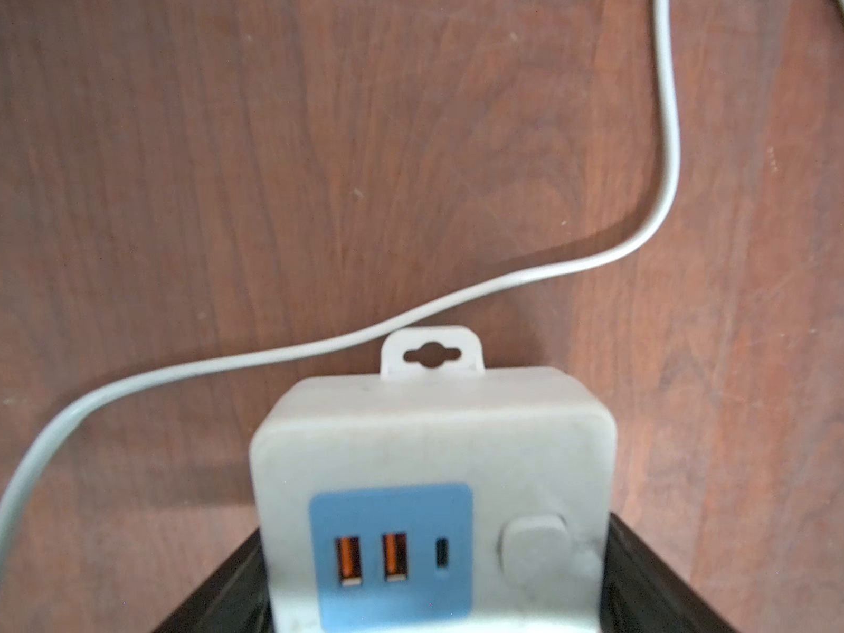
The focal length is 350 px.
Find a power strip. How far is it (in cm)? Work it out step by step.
Location: (434, 480)
Edges: (253, 481), (612, 478)
Size in pixels = sqrt((612 - 253)^2 + (481 - 478)^2) = 359 px
True size: about 7.1 cm
Distance = focal length * true size / size in pixels = 350 * 7.1 / 359 = 6.9 cm
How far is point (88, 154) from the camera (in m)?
0.08
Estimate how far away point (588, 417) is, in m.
0.07
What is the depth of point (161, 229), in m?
0.09
